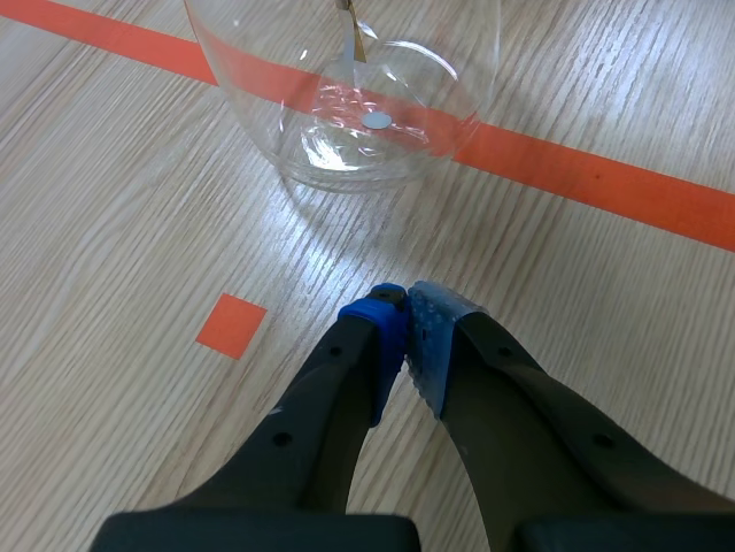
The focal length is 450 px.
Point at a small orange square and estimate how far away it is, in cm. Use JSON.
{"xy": [231, 327], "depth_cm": 15.8}
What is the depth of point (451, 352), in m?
0.100
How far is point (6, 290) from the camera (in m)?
0.186
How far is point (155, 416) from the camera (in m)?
0.152
